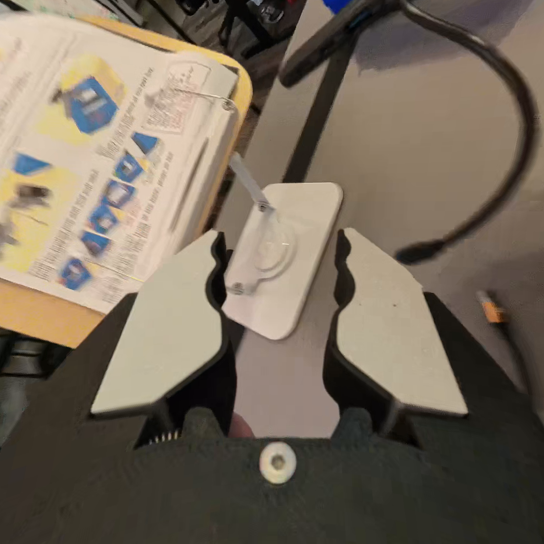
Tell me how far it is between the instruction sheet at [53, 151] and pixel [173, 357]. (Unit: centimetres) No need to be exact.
33 centimetres
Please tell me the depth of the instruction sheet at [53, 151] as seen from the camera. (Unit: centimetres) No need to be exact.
30 centimetres
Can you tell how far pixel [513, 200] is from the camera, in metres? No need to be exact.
0.26 metres
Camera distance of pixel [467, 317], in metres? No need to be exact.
0.26 metres
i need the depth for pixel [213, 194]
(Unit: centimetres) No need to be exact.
31 centimetres
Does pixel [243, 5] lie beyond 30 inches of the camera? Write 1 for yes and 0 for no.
1
